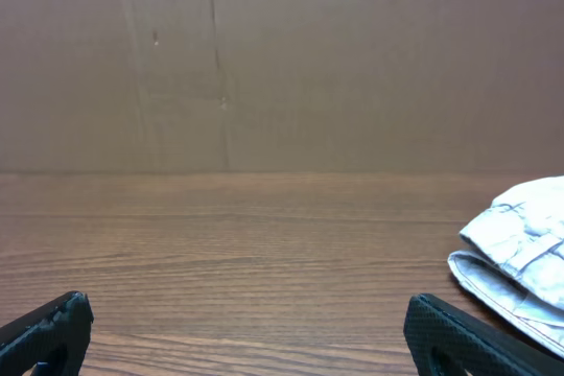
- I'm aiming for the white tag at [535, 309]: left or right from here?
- From what I can see, right.
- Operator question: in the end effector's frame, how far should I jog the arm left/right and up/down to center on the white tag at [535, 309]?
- It's 23.4 cm to the right and 13.4 cm down in the gripper's frame.
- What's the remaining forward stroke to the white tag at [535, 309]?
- Close to 13.7 cm.
